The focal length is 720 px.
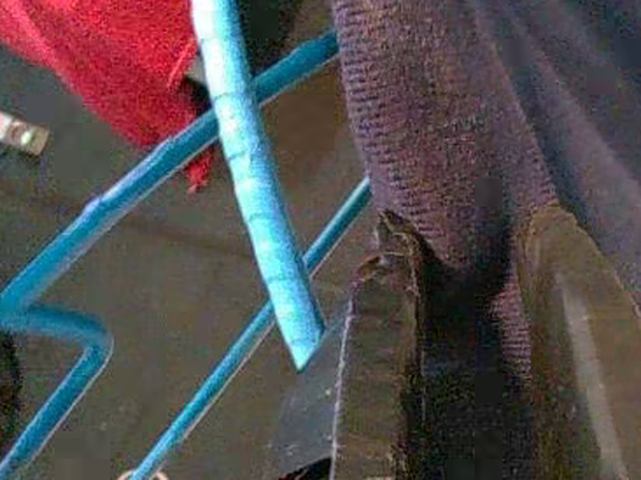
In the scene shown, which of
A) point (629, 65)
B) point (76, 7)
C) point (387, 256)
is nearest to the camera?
point (387, 256)

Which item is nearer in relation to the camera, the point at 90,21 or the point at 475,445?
the point at 475,445

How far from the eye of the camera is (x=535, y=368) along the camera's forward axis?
0.078 metres

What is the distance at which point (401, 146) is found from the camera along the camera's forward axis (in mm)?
91

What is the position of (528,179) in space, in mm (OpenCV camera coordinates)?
(31, -9, 103)

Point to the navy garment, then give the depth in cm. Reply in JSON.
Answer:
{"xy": [584, 41], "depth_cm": 14.6}

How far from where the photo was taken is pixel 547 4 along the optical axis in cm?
14.4

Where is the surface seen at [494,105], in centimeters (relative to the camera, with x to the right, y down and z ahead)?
(2.5, -1.9, 9.8)

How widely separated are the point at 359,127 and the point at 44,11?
1.157 m

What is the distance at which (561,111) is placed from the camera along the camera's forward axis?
0.126 m

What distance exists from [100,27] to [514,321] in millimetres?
1115

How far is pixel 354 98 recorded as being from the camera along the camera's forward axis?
0.091 m

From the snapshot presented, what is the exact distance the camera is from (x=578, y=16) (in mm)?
144

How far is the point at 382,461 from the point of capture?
0.214 ft

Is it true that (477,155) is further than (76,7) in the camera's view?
No

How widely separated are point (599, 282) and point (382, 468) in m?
0.032

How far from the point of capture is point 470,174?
0.311 ft

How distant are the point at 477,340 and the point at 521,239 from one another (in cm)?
1.7
